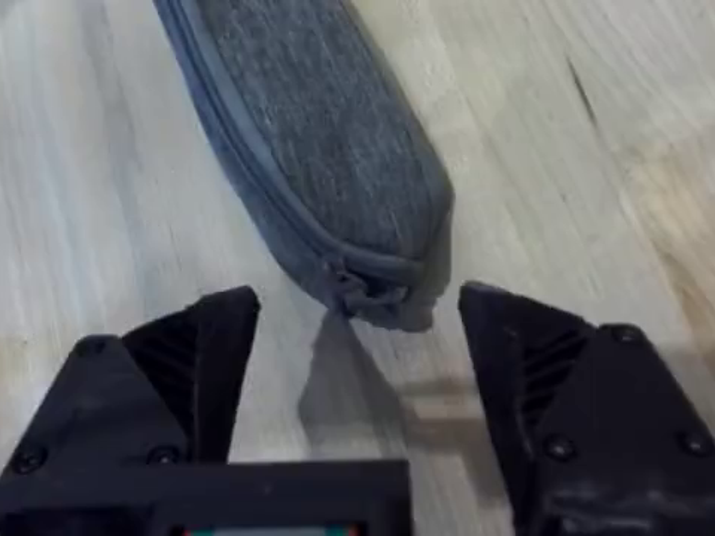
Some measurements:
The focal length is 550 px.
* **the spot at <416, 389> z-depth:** 0.245 metres
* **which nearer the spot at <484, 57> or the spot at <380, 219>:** The spot at <380, 219>
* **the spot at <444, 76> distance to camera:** 0.249 metres
